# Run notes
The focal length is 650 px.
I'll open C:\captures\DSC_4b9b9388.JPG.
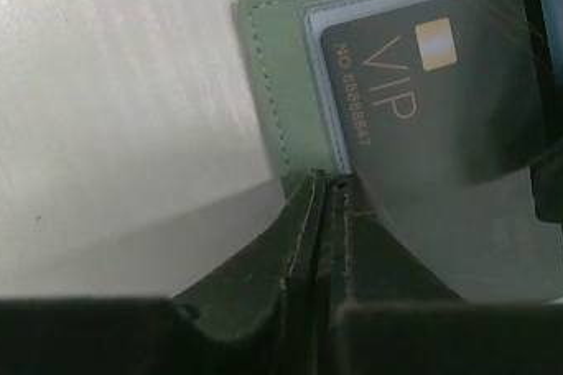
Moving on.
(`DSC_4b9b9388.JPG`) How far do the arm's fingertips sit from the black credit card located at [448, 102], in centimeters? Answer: 3.5 centimetres.
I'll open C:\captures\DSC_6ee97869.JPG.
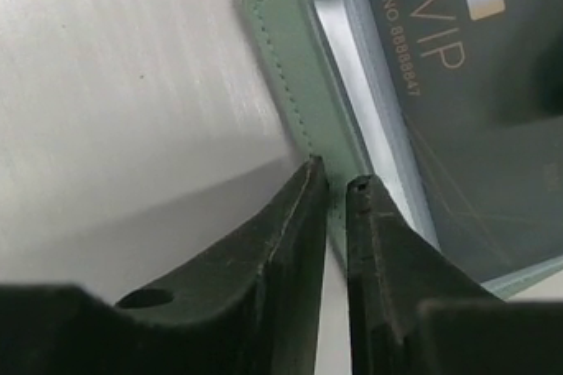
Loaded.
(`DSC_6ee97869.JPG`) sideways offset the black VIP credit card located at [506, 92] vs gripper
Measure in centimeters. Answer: Right 4.2 centimetres.
